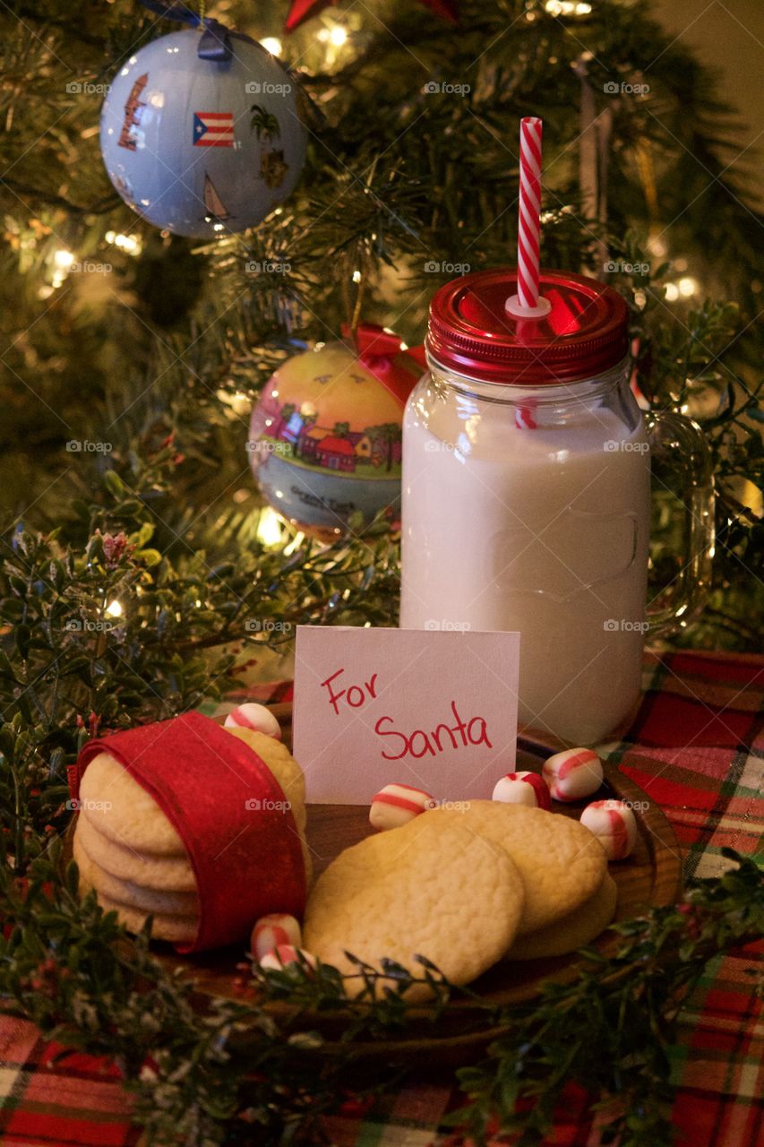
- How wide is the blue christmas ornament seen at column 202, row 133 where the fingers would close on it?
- 3.1 inches
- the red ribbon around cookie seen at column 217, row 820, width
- 1.3 inches
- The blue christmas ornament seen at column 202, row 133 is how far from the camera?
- 29.5 inches
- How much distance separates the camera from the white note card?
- 28.1 inches
